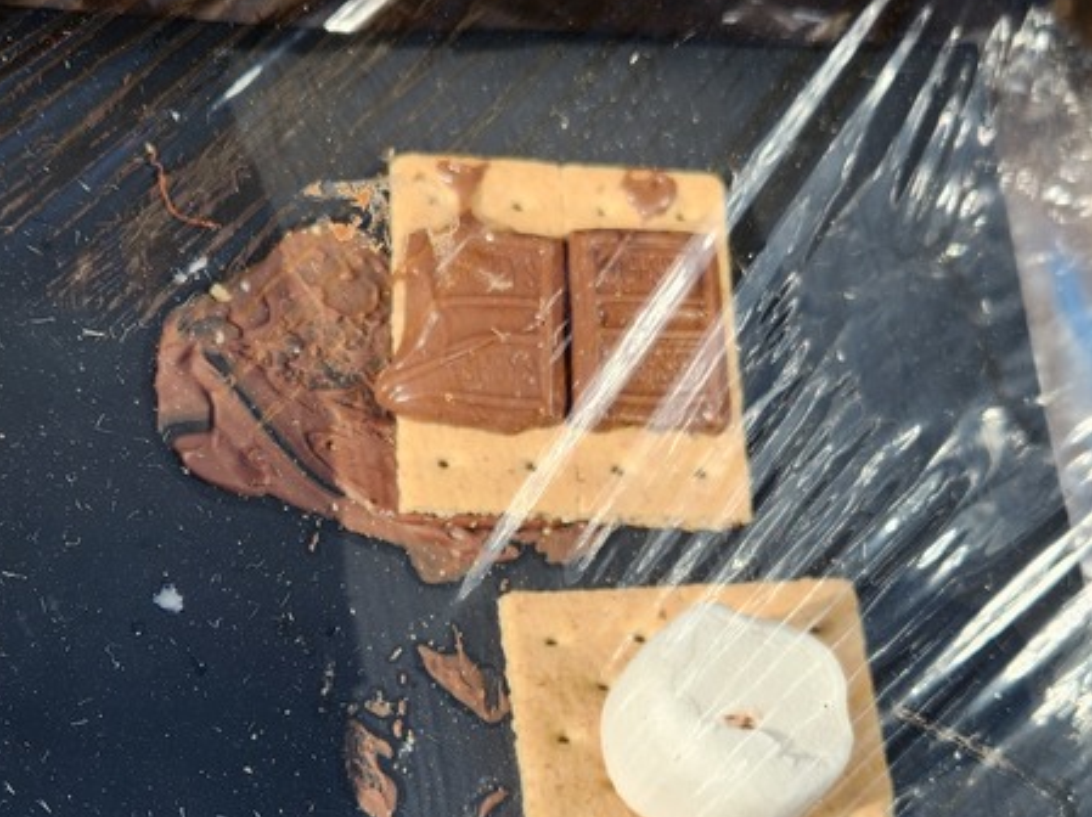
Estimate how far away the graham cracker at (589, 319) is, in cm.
28.5
